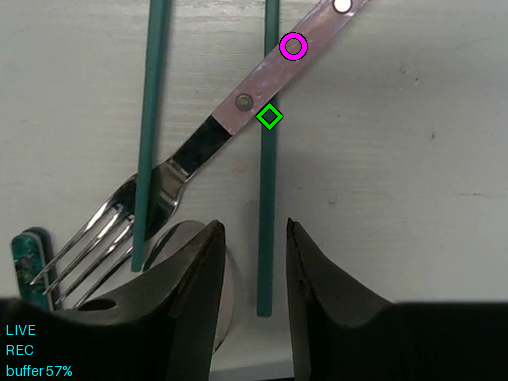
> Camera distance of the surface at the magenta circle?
14.7 centimeters
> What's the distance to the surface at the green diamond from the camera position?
15.9 centimeters
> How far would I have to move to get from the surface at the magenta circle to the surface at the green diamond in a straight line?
2.7 centimeters
